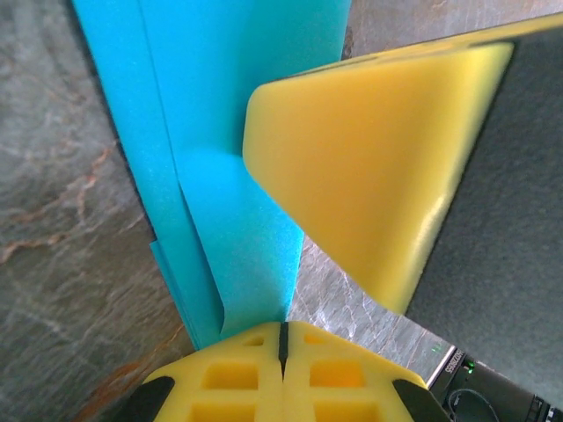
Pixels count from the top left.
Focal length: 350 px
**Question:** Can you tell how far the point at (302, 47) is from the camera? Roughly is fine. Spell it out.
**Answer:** Seven centimetres

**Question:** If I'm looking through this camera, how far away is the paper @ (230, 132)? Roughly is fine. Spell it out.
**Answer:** Six centimetres

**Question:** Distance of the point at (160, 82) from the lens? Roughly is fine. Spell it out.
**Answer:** Five centimetres

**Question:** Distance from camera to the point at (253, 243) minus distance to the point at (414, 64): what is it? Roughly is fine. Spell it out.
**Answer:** Four centimetres

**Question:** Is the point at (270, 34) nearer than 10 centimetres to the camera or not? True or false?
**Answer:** True

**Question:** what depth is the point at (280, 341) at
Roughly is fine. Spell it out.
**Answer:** Eight centimetres

